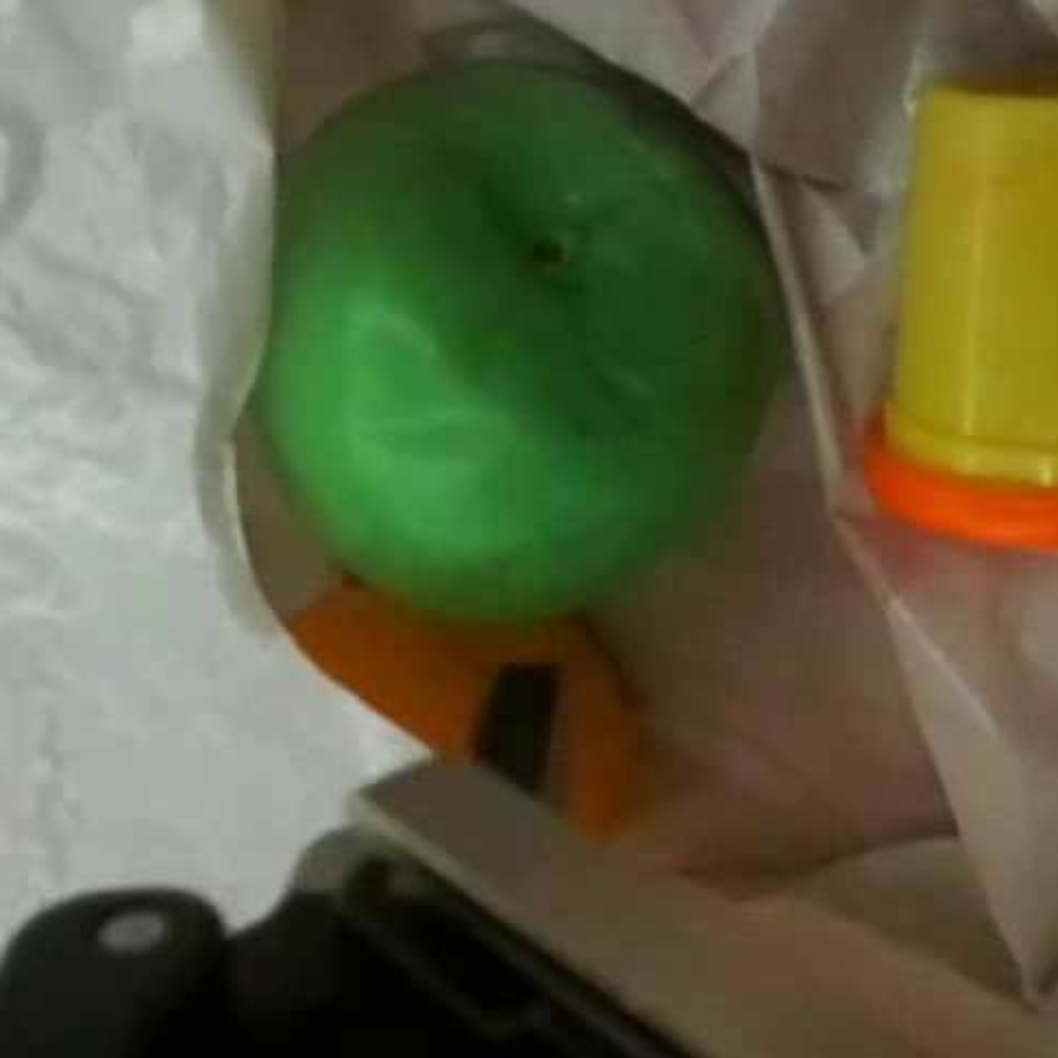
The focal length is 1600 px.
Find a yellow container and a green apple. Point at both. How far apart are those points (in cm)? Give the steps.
Yellow container: pixel (1039, 290), depth ≈ 19.1 cm
Green apple: pixel (521, 338), depth ≈ 19.5 cm
Difference in the image plane ≈ 6.3 cm
Depth difference = 19.5 − 19.1 = 0.4 cm
Total distance = √(difference in the image plane² + depth difference²) = √(6.3² + 0.4²) = 6.3 cm
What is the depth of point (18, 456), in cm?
18.4
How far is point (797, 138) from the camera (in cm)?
21.2
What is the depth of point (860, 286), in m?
0.225
